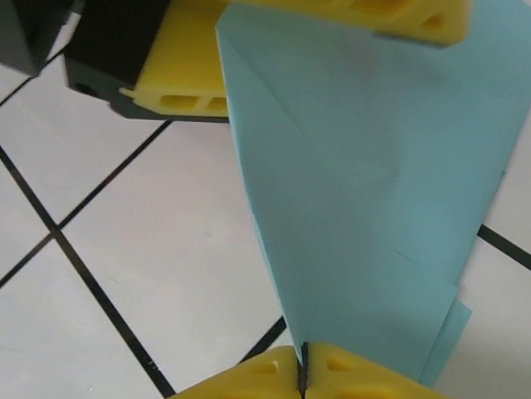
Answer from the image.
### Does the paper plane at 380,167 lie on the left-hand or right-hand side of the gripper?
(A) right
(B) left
(A) right

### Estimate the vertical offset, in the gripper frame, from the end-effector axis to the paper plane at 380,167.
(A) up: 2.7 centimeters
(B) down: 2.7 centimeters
(A) up: 2.7 centimeters

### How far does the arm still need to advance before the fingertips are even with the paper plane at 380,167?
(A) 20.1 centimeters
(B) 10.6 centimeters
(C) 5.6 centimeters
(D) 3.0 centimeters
(C) 5.6 centimeters

